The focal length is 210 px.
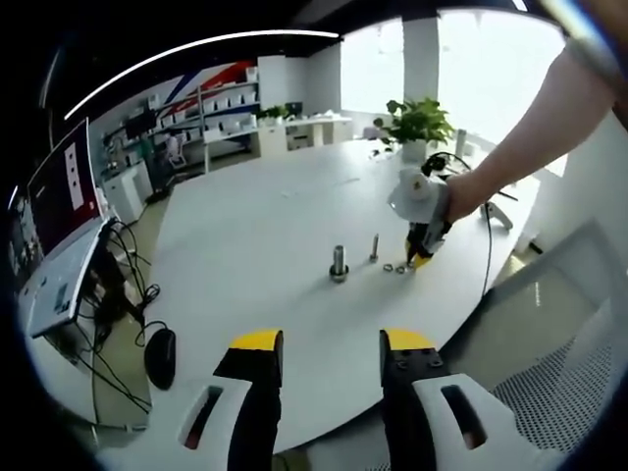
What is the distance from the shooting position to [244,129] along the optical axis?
8.884 feet

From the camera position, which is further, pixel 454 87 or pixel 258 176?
pixel 454 87

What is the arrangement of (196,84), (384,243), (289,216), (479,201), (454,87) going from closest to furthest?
1. (479,201)
2. (384,243)
3. (289,216)
4. (454,87)
5. (196,84)

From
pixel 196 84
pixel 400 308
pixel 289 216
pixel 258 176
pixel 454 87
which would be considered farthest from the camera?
pixel 196 84

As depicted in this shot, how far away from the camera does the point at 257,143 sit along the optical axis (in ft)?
9.590

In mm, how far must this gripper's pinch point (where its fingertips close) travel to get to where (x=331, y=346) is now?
179

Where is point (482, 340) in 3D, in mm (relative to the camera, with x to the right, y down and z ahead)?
(255, 168, 239)

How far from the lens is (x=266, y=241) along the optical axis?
0.468m

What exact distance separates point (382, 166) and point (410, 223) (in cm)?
60.7

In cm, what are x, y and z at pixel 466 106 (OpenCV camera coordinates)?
(165.6, -157.6, 166.9)

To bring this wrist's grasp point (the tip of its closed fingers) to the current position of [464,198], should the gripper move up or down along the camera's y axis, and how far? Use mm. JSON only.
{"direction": "up", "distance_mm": 109}

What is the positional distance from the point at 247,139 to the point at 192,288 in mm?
5168

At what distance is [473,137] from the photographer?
1.785 meters

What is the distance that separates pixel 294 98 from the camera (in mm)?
4555

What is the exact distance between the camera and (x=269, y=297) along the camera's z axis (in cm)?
34.3

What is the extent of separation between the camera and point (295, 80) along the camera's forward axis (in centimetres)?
430.9

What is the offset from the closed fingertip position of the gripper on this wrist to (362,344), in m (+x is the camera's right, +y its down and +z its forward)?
(0.054, 0.102, 0.145)

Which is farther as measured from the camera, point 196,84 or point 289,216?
point 196,84

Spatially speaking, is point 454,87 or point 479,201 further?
point 454,87

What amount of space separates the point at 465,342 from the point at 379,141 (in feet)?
4.735

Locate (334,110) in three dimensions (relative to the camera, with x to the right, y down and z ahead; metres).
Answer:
(0.154, -2.882, 4.017)

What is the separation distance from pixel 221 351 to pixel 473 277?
489 mm

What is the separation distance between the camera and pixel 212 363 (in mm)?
237

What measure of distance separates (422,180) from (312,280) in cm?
25.1

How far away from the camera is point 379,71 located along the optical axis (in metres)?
2.625

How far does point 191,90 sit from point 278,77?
234.6 centimetres

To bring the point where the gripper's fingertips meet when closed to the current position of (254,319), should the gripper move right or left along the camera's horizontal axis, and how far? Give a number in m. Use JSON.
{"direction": "left", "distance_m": 0.116}
